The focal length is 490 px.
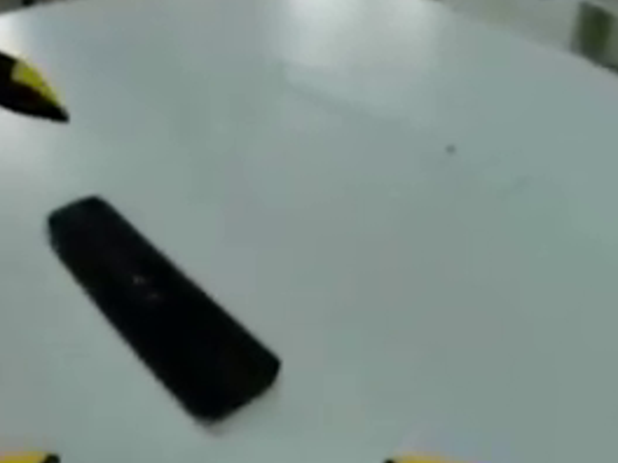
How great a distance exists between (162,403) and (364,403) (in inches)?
3.35

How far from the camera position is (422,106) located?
0.460m

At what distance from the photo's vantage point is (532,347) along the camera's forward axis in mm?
242

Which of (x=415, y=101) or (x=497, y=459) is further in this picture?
(x=415, y=101)

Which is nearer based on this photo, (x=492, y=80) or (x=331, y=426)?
(x=331, y=426)

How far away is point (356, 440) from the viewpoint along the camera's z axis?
19.0 centimetres

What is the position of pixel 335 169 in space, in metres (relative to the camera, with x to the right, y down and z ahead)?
(0.019, -0.043, 0.347)

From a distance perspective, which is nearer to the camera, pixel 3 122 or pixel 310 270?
pixel 310 270

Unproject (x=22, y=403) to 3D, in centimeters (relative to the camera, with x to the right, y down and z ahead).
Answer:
(-11.7, 7.4, 17.3)

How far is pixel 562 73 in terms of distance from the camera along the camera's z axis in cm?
65.8

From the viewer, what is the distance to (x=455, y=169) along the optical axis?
1.215ft

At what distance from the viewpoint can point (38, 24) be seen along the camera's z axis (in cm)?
57.6

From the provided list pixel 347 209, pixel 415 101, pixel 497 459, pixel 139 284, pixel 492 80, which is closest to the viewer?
pixel 497 459

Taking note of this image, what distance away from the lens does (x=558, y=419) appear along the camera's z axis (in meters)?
0.208

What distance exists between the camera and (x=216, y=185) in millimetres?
312

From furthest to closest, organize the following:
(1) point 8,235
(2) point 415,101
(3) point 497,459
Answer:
1. (2) point 415,101
2. (1) point 8,235
3. (3) point 497,459

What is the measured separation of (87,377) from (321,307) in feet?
0.382

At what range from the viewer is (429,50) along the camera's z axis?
621 mm

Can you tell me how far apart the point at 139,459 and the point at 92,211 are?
0.147m

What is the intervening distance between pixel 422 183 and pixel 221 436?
232 mm

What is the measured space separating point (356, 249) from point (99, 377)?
156 mm

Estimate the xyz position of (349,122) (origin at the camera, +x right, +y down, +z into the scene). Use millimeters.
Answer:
(36, -90, 408)
